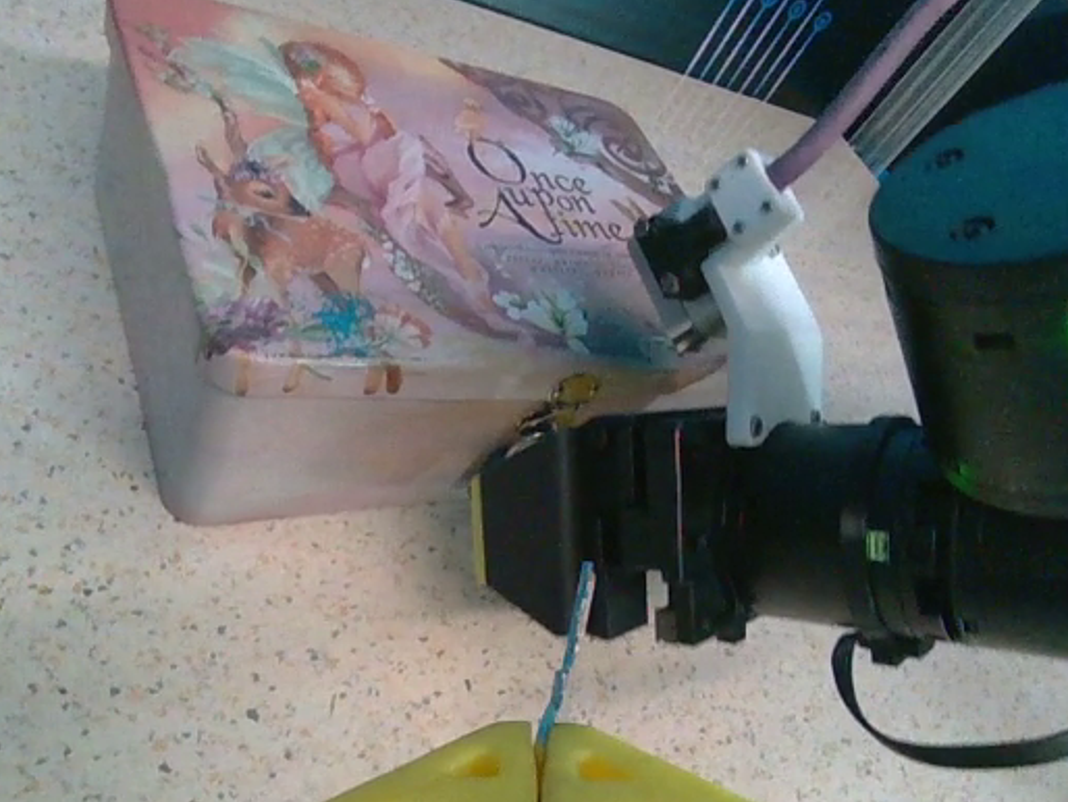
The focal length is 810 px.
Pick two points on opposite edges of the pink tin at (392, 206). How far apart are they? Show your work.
Physical size ≈ 18.6 cm
Edge pixels: (356, 37), (454, 486)
Size in pixels = √((454 − 356)² + (486 − 37)²) = 460 px
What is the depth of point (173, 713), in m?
0.23
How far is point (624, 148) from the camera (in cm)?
38.7
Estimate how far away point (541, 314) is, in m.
0.28
